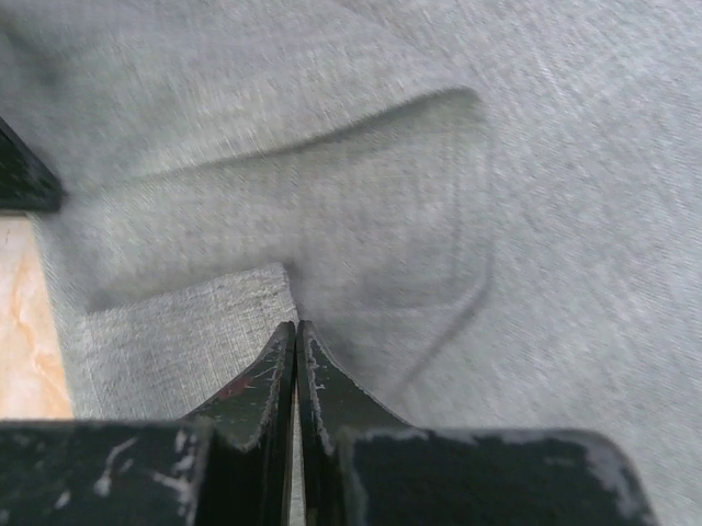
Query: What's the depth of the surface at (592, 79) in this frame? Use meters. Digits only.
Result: 0.171
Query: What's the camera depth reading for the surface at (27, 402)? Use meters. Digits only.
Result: 0.163
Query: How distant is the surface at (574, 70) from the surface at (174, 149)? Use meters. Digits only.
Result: 0.143
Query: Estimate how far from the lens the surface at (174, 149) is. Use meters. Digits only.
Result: 0.165
